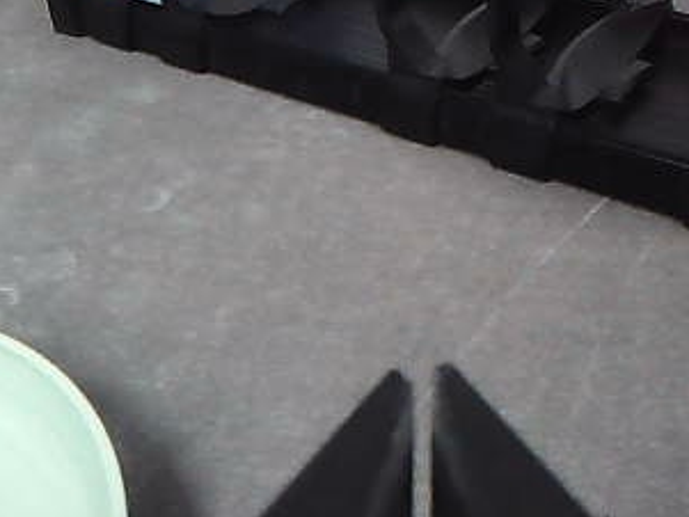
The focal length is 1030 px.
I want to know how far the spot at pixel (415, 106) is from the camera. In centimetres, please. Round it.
38
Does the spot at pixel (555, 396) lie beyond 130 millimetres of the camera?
Yep
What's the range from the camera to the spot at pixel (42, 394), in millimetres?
273
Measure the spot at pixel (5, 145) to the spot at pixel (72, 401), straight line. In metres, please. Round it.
0.18
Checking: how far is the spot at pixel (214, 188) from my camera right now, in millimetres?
376
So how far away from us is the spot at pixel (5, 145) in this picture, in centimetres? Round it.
41
